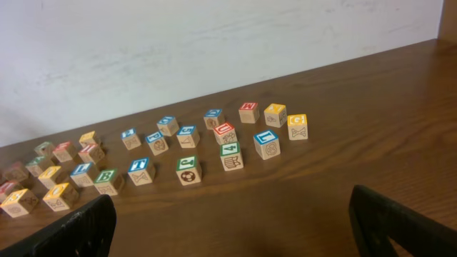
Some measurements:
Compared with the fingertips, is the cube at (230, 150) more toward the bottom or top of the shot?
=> Top.
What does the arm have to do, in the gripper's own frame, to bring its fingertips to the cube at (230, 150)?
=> Right by 0.6 cm, then down by 10.4 cm, then forward by 23.1 cm.
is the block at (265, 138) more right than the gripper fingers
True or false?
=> True.
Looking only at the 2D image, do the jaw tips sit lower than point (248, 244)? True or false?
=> False.
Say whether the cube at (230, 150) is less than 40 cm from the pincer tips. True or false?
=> True.
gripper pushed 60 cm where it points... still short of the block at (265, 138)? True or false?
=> False.
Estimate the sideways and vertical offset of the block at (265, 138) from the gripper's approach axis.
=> Right by 5.8 cm, then down by 9.0 cm.
